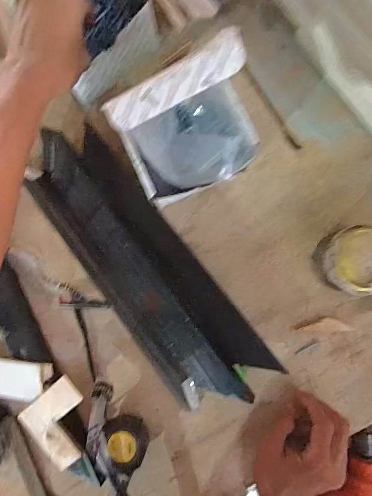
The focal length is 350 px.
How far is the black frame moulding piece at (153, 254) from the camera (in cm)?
42.7
